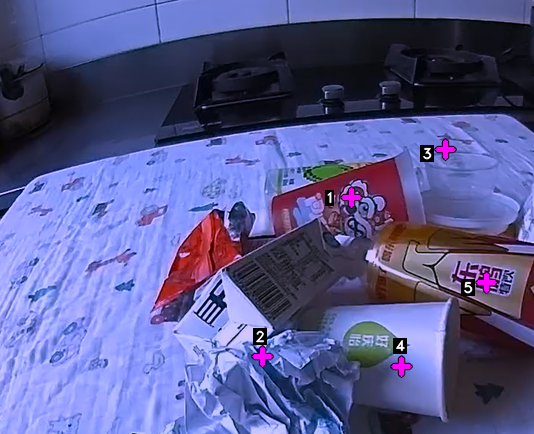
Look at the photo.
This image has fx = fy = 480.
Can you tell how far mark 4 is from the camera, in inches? 8.4 inches
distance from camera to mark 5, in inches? 10.0 inches
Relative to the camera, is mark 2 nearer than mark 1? Yep
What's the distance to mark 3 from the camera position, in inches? 23.0 inches
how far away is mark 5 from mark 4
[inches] 3.3 inches
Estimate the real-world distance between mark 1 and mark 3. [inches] 11.5 inches
